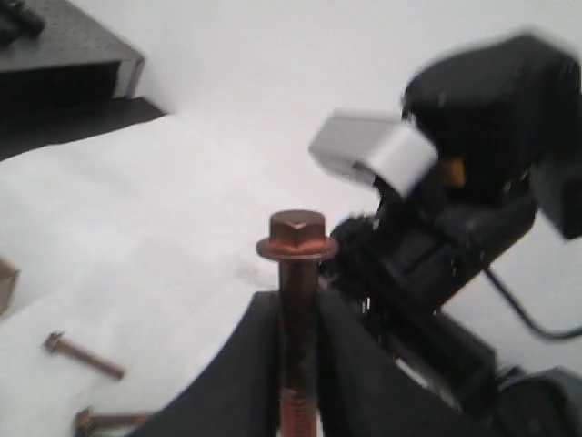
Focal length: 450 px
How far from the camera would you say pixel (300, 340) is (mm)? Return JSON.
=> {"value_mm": 106}
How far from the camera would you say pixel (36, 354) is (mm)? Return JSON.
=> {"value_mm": 408}
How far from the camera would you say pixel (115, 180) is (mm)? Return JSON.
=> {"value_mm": 681}
